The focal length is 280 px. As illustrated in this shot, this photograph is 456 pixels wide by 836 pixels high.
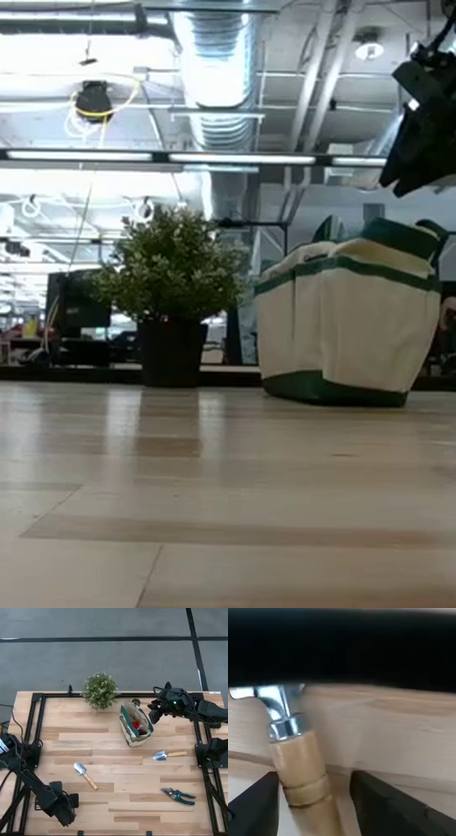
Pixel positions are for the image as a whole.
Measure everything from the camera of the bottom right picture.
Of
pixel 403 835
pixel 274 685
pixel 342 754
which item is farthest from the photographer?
pixel 342 754

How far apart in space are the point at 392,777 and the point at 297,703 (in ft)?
0.16

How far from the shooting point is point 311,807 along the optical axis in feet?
0.33

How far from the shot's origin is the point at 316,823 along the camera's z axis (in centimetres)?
10.3

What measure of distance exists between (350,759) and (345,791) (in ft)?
0.05

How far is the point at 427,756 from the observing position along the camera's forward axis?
11.6 cm

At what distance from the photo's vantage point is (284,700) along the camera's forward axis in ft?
0.32

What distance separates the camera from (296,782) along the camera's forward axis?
0.10m

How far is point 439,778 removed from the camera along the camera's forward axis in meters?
0.12

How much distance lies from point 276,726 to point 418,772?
6.1cm

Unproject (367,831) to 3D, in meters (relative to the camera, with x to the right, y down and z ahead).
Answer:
(0.008, 0.036, 0.091)

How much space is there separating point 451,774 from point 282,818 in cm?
7.3

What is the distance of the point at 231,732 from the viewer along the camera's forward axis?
106 mm

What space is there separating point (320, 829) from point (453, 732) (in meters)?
0.06

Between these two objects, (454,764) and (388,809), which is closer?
(388,809)

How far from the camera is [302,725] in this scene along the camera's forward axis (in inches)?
3.89

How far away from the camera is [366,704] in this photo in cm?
10.8

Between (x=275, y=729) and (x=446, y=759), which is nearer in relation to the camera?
(x=275, y=729)

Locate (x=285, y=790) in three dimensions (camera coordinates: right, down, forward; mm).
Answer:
(-21, 26, 101)

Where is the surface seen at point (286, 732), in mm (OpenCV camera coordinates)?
(-20, 4, 97)

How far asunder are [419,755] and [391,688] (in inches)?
1.22

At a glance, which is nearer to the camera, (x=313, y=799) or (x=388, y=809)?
(x=388, y=809)

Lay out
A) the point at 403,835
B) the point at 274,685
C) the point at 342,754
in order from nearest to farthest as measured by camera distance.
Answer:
the point at 403,835
the point at 274,685
the point at 342,754
